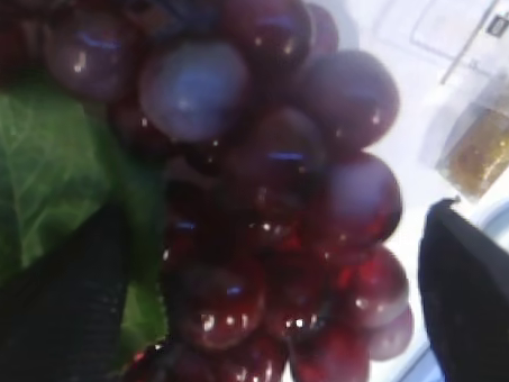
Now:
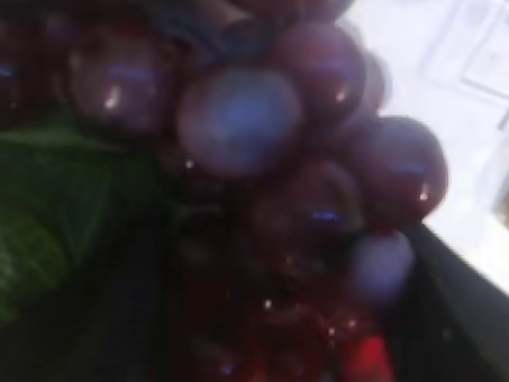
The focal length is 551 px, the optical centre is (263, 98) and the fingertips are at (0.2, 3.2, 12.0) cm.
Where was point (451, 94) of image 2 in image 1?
[401, 53]
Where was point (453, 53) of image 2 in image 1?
[404, 14]
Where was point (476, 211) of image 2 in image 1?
[423, 167]
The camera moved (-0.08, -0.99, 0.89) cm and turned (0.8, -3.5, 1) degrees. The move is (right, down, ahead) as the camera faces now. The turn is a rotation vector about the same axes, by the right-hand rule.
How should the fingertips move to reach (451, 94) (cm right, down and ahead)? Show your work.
In image 1: (401, 53)
Lens distortion: small
Corrected for the turn = (401, 53) rotated by (-0.8, 3.5, -1) degrees = (436, 57)
Disparity in y = 57 - 94 = -37 px
Pixels from centre = 57 - 98 = -41 px
Depth = (focal length · move down - pixels from centre · move ahead) / disparity = (551 · (-0.99) - (-41) · 0.89) / (-37) = (-545.49 - (-36.49)) / (-37) = -509 / (-37) = 13.8 cm
Right of the camera = (x - centre x) · depth / focal length = (451 - 263) · 13.8 / 551 = 4.7 cm
Down from the camera = (y - centre y) · depth / focal length = (94 - 98) · 13.8 / 551 = -0.1 cm
From the fingertips = (right, down, depth) - fingertips = (4.7, -0.1, 13.8) - (0.2, 3.2, 12.0) = (4.5, -3.3, 1.8) cm
Would the fingertips close on that exact spot? no
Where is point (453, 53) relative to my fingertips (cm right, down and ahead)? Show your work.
In image 1: (404, 14)
Lens distortion: small
Corrected for the turn = (404, 14) rotated by (-0.8, 3.5, -1) degrees = (439, 18)
Disparity in y = 18 - 53 = -35 px
Pixels from centre = 18 - 98 = -80 px
Depth = (focal length · move down - pixels from centre · move ahead) / disparity = (551 · (-0.99) - (-80) · 0.89) / (-35) = (-545.49 - (-71.2)) / (-35) = -474.29 / (-35) = 13.6 cm
Right of the camera = (x - centre x) · depth / focal length = (453 - 263) · 13.6 / 551 = 4.7 cm
Down from the camera = (y - centre y) · depth / focal length = (53 - 98) · 13.6 / 551 = -1.1 cm
From the fingertips = (right, down, depth) - fingertips = (4.7, -1.1, 13.6) - (0.2, 3.2, 12.0) = (4.5, -4.3, 1.6) cm
Would the fingertips close on that exact spot? no
